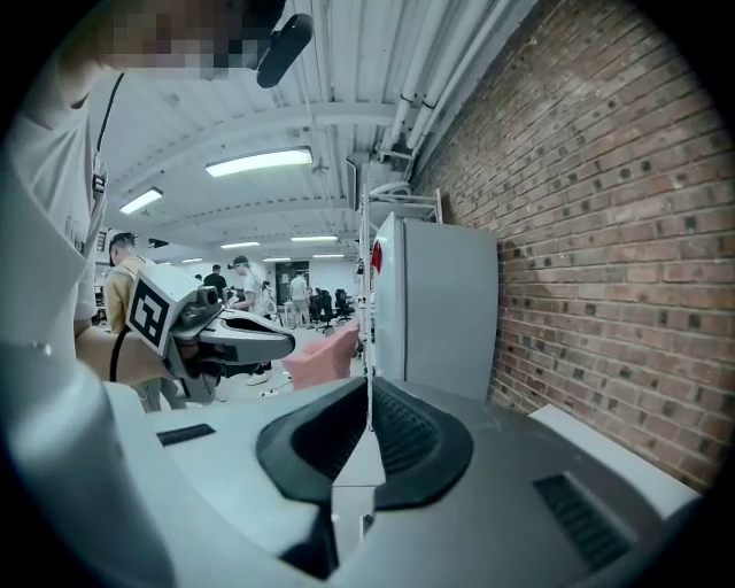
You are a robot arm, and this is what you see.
Please estimate how far pixel (388, 334) lies from pixel (415, 245).
[A] 81.0 cm [B] 41.3 cm
[B] 41.3 cm
Please estimate how far pixel (492, 244) lies from pixel (515, 273).
[A] 18.1 cm [B] 8.8 cm
[A] 18.1 cm
Please estimate how far pixel (318, 354) lies from pixel (422, 138).
[A] 201.9 cm [B] 129.5 cm [C] 314.6 cm [D] 490.3 cm
[A] 201.9 cm
Tell me how far into the scene pixel (515, 273) sits, measured from the camera.
[A] 259.5 cm [B] 133.5 cm [C] 68.7 cm
[C] 68.7 cm
Depth reading at pixel (422, 138)?
[A] 55.4 cm [B] 27.4 cm [C] 111.9 cm
[C] 111.9 cm
Is pixel (415, 245) more than 30 cm from where the picture was taken?
[A] No [B] Yes
[B] Yes
nearer the camera? pixel (361, 167) or pixel (492, 244)
[A] pixel (492, 244) [B] pixel (361, 167)
[A] pixel (492, 244)
